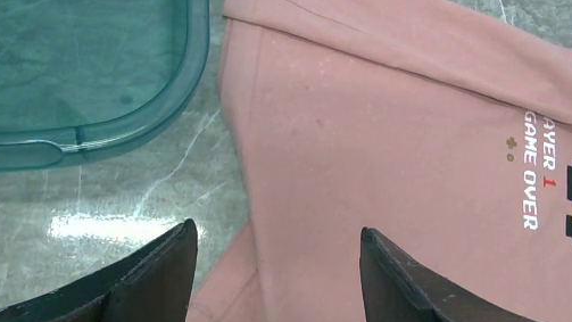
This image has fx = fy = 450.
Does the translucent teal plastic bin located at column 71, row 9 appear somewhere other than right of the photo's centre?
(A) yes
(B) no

A

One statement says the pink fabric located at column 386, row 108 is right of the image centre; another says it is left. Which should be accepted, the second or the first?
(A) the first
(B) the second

A

